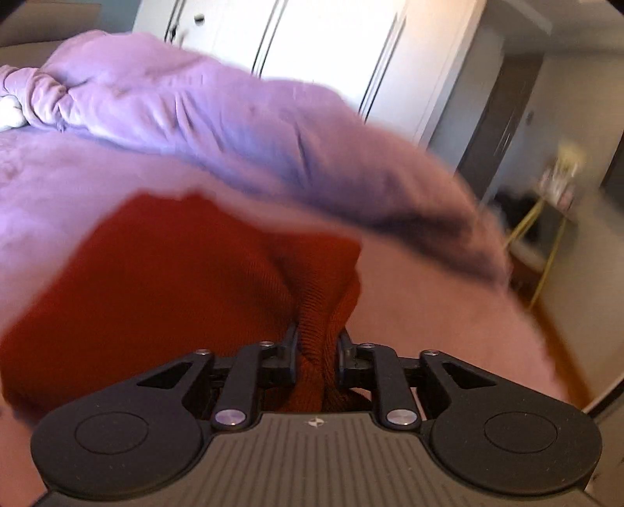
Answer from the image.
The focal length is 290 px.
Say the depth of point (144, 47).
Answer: 620 millimeters.
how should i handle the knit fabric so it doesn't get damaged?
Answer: gently, without stretching it
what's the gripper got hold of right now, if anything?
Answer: it's pinching the edge of a rust-red ribbed knit fabric.
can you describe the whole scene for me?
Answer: a gripper is over a bed with pinkish-purple bedding, holding a piece of rust-red knit fabric. a bunched-up cover lies across the bed, with white cabinet doors behind it. off to the right there's a small stand with gold-coloured legs and a dark door further back.
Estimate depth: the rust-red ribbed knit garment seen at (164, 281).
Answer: 165 millimeters.
